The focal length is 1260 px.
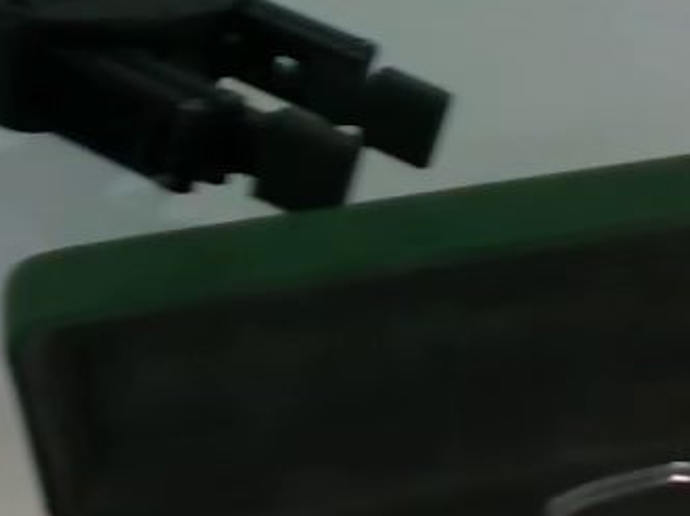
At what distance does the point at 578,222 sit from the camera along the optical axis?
0.250 meters

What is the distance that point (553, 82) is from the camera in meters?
0.496

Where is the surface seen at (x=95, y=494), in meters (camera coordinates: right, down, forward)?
(-0.052, 0.049, 0.268)

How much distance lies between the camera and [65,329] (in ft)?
0.779

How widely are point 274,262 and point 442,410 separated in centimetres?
5.5

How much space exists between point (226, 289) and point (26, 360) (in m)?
0.040

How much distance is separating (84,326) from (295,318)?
40 millimetres

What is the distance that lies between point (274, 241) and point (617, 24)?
13.58 inches

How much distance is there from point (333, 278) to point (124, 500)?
0.233ft

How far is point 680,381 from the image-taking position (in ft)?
0.929

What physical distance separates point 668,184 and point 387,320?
0.063 m

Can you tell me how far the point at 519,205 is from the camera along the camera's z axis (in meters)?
0.253

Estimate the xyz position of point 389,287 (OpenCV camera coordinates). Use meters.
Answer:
(0.009, 0.006, 0.246)

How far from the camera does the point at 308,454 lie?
274 millimetres

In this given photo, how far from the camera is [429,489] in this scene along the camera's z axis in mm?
287

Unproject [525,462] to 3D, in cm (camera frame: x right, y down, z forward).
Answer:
(4.0, 4.6, 28.9)

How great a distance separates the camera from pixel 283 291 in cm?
24.2

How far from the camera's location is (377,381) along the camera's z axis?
10.36 inches
